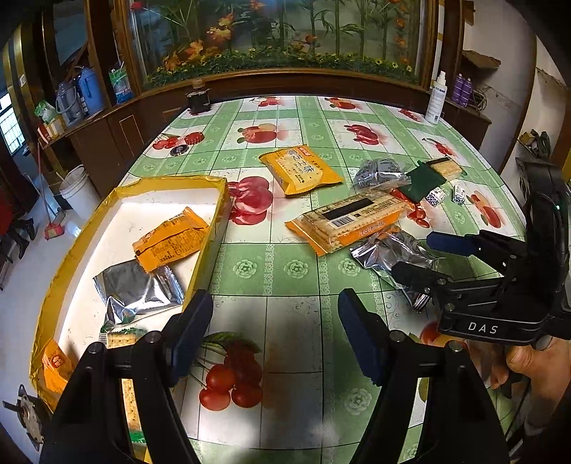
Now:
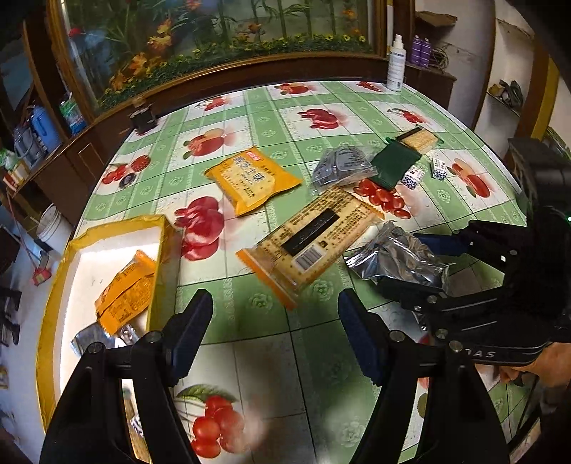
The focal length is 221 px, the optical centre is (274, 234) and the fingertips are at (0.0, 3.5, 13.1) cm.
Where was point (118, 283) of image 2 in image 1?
[165, 229]
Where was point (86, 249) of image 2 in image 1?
[130, 199]
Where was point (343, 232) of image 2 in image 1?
[375, 210]
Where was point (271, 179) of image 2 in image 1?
[319, 172]
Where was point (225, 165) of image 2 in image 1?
[279, 154]
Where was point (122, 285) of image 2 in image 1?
[168, 231]
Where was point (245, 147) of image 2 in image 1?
[296, 144]
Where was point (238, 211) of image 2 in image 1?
[288, 191]
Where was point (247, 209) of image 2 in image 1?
[296, 192]
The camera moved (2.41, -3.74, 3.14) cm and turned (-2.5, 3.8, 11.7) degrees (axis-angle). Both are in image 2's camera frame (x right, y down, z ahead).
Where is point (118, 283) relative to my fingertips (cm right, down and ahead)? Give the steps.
In image 1: (165, 229)
Lens distortion: too large to triangulate
Estimated depth ≈ 17.2 cm
Right of the camera ≈ -15.3 cm
Down from the camera ≈ 4.9 cm
From the fingertips = (right, down, depth) - fingertips = (-15.3, 4.9, 17.2) - (0.0, 3.5, 13.1) = (-15.3, 1.4, 4.1) cm
Would the fingertips close on that exact spot? no
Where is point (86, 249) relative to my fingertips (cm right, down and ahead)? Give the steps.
In image 1: (130, 199)
Lens distortion: too large to triangulate
Estimated depth ≈ 21.5 cm
Right of the camera ≈ -25.3 cm
Down from the camera ≈ 2.1 cm
From the fingertips = (right, down, depth) - fingertips = (-25.3, 2.1, 21.5) - (0.0, 3.5, 13.1) = (-25.3, -1.4, 8.4) cm
Would the fingertips close on that exact spot? no
